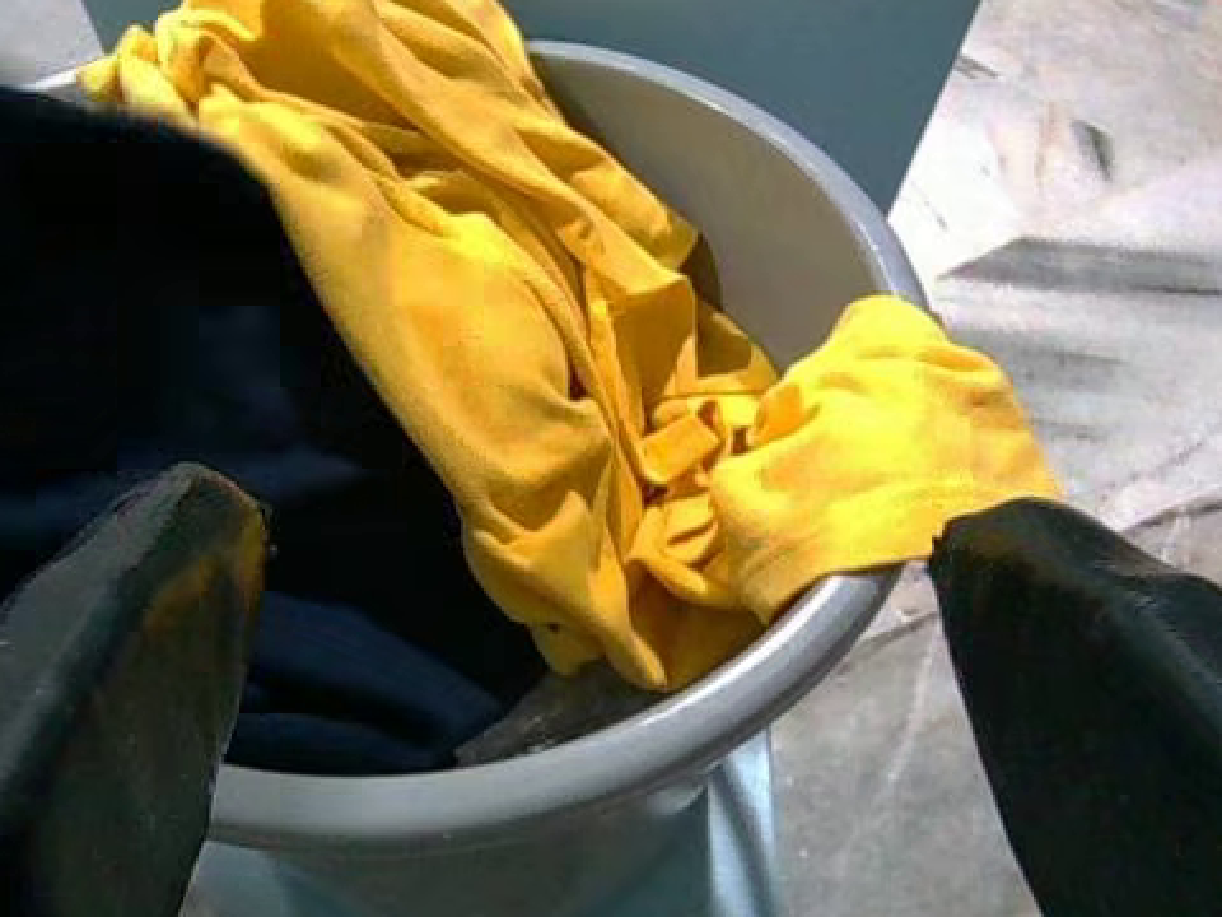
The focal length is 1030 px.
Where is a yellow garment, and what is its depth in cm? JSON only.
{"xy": [653, 495], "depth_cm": 36.3}
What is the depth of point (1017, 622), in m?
0.09
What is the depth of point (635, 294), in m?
0.37
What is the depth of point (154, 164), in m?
0.25
